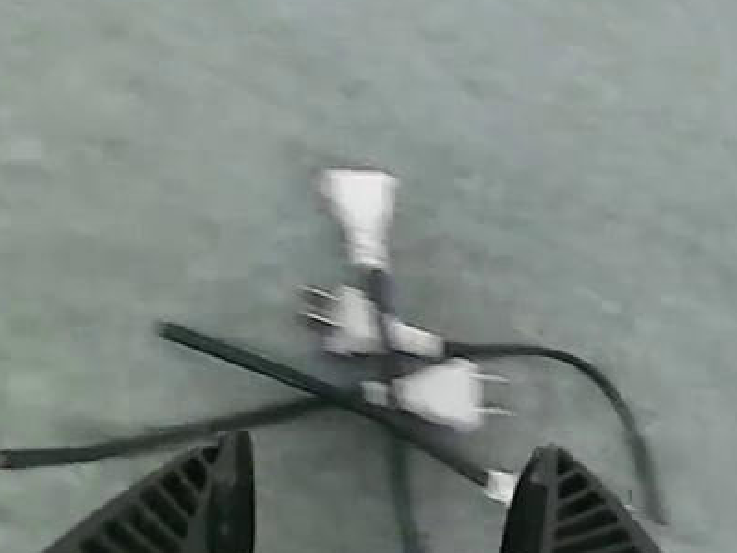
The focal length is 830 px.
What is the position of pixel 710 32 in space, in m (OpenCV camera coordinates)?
(0.161, -0.115, 0.411)

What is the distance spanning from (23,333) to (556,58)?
25.3 centimetres

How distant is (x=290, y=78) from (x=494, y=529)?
0.188 metres

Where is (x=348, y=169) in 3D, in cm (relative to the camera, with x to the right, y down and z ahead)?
(-0.8, -4.2, 32.5)

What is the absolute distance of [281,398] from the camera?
0.282 meters

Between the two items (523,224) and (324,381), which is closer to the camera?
(324,381)

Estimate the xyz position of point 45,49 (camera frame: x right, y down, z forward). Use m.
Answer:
(-0.120, -0.084, 0.308)

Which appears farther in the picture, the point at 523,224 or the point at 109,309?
the point at 523,224

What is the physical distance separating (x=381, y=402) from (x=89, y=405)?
9.8cm

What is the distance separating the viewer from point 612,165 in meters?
0.363

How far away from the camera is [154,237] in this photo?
291 millimetres

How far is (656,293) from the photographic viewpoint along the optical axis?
345 millimetres

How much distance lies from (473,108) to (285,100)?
80mm

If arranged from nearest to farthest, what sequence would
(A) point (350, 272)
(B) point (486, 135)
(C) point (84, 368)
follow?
(C) point (84, 368), (A) point (350, 272), (B) point (486, 135)

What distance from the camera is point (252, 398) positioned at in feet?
0.914

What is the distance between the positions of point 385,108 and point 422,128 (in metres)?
0.017

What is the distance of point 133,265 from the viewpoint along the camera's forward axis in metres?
0.285

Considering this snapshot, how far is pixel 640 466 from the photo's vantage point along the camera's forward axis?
31.3 centimetres

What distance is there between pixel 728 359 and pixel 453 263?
12.0cm

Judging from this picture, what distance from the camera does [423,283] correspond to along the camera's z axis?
1.034 feet

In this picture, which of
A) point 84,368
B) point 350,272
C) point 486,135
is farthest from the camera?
point 486,135

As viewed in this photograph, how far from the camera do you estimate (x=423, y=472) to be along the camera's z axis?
11.29 inches

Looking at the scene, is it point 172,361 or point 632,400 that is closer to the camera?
point 172,361
